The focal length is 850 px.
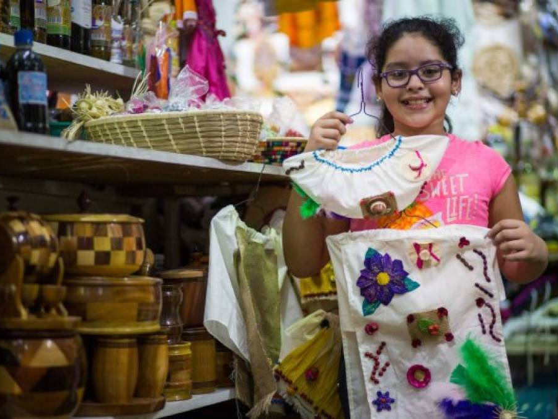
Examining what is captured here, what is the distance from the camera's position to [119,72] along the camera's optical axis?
2.93 meters

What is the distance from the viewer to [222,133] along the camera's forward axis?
2.51 m

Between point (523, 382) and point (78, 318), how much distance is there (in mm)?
3765

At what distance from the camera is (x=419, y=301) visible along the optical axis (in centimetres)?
228

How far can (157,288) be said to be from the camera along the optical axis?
2187 mm

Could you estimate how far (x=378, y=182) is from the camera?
2.32 metres

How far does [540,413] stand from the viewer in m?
4.73

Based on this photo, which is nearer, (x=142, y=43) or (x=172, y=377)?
(x=172, y=377)

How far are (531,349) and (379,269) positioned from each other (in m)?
3.15

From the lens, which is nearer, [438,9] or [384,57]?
[384,57]

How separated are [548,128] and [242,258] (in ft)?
20.6

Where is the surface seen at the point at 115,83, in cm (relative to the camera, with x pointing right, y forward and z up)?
(-59, 306, 45)

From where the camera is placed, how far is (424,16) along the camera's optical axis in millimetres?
2622

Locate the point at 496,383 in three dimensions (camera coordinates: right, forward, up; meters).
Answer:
(0.58, 2.24, -0.46)

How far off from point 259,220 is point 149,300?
996 millimetres

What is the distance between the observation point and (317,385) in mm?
2610

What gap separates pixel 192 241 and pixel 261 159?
71 centimetres

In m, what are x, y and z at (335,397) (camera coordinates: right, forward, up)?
(0.17, 2.61, -0.58)

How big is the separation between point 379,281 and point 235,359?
62 cm

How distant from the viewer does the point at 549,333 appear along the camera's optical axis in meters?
5.19

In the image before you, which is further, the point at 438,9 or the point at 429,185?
the point at 438,9

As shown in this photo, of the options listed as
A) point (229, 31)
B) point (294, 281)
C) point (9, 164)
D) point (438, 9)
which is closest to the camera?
point (9, 164)

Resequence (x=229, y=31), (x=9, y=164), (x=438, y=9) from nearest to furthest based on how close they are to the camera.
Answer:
1. (x=9, y=164)
2. (x=438, y=9)
3. (x=229, y=31)
